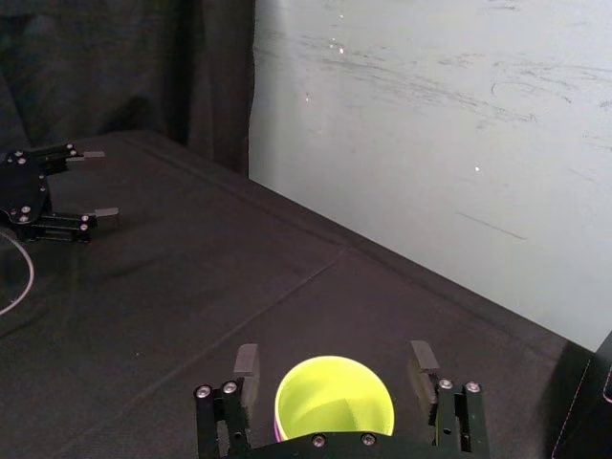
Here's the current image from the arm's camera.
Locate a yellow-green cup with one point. [332, 398]
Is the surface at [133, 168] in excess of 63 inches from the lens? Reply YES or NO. NO
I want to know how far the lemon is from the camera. No lemon in this image
